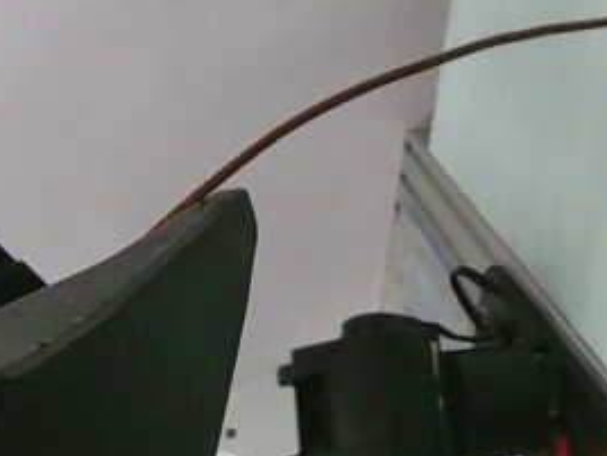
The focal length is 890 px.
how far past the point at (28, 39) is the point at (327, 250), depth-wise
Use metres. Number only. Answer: 0.139
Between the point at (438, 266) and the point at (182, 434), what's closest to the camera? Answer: point at (182, 434)
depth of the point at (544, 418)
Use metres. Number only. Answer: 0.493
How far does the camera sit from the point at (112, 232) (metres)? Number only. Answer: 0.774
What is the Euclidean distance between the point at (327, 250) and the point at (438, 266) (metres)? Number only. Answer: 0.147
